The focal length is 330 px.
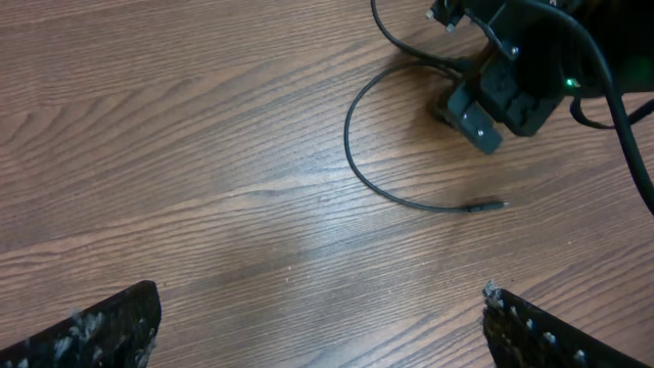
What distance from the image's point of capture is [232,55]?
0.334 metres

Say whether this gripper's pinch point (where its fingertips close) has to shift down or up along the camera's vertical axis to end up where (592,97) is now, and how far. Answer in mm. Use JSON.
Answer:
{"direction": "up", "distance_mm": 89}

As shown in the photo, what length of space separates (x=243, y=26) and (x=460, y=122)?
0.235 meters

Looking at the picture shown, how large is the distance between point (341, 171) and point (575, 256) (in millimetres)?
257

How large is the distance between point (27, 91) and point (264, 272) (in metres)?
0.282

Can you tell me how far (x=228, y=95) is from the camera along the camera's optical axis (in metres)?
0.328

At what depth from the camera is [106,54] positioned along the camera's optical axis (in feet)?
1.058

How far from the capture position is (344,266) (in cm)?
31.6

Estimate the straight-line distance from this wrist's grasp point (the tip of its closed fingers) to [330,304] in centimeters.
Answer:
22.8

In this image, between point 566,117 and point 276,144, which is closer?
point 276,144

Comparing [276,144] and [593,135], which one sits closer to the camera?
[276,144]

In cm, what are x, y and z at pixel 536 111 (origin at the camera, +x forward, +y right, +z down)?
(24.8, 15.7, -5.5)

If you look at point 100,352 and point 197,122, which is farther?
point 197,122

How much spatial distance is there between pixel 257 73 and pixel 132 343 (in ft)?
0.973

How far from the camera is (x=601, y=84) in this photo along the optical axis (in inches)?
7.42

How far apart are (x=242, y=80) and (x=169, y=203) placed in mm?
139

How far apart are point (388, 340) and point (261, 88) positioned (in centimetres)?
27.3

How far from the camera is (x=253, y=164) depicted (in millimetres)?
321

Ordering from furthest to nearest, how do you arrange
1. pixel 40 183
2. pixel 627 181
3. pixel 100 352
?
pixel 627 181
pixel 40 183
pixel 100 352

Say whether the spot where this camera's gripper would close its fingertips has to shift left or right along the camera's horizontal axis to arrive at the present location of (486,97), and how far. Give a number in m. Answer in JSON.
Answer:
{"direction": "right", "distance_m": 0.118}

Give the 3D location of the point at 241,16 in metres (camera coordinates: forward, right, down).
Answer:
(0.341, -0.089, -0.173)

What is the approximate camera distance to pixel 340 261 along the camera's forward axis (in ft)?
1.037

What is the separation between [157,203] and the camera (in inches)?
12.11

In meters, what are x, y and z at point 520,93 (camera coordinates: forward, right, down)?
(0.243, 0.142, -0.067)

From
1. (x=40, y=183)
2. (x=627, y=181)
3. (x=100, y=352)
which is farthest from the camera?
(x=627, y=181)

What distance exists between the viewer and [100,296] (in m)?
0.292

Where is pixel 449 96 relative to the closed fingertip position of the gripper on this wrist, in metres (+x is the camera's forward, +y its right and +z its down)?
(0.163, 0.095, -0.102)
